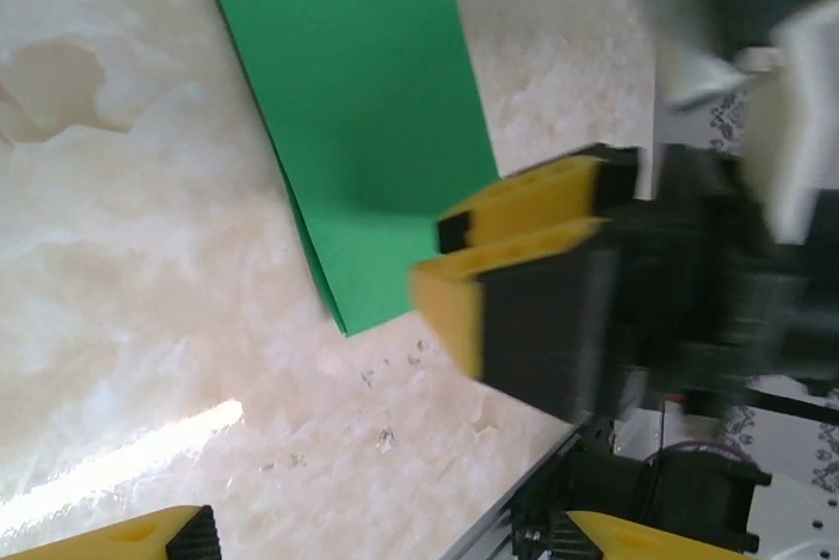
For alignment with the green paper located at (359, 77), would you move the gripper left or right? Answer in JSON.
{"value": "left"}

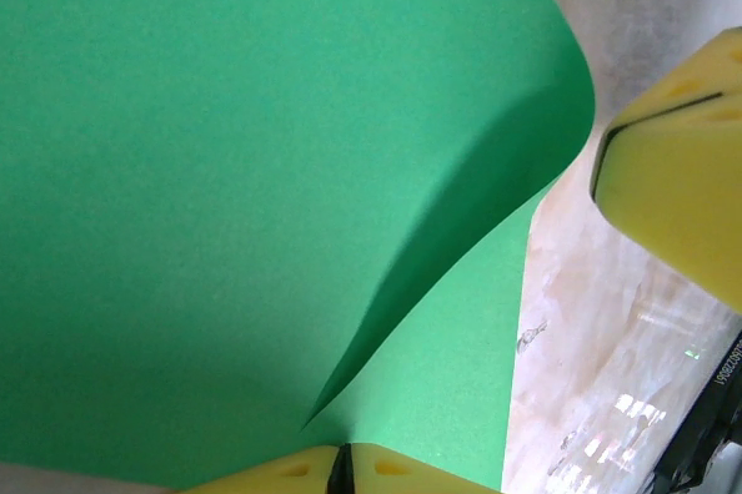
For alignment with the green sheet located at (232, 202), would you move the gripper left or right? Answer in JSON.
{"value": "left"}

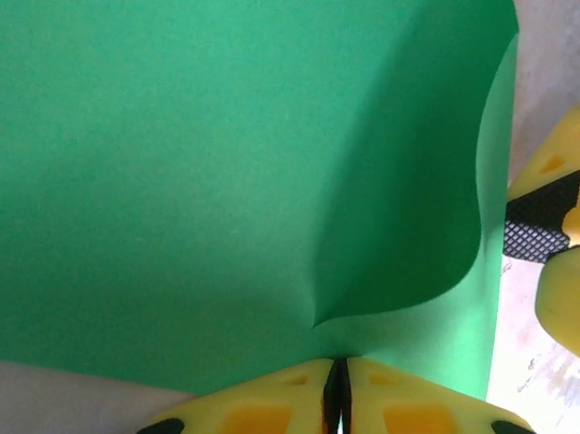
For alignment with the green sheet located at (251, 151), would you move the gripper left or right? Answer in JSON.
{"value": "left"}

